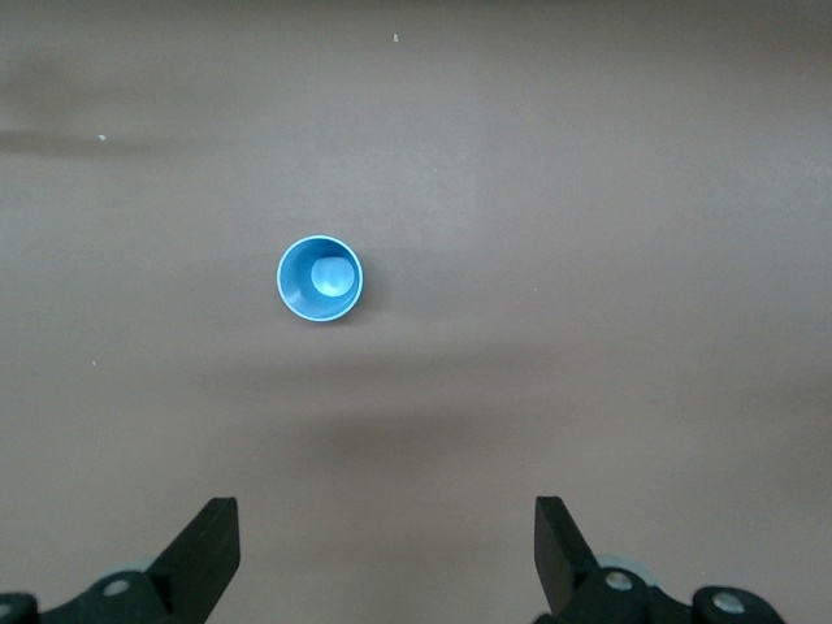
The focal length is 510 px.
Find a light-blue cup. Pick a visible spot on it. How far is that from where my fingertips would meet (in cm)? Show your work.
Where the fingertips would meet: pixel (388, 508), depth ≈ 16.4 cm
Light-blue cup: pixel (319, 269), depth ≈ 55.2 cm
Ahead = object depth − fingertip depth = 55.2 − 16.4 = 38.8 cm
Right of the fingertips ≈ -10.0 cm
Down from the fingertips ≈ -11.5 cm
Distance = √(ahead² + right² + down²) = √(38.8² + (-10.0)² + (-11.5)²) = 41.7 cm
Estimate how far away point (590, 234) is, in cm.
57.4
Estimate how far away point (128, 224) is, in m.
0.544
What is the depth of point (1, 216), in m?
0.535
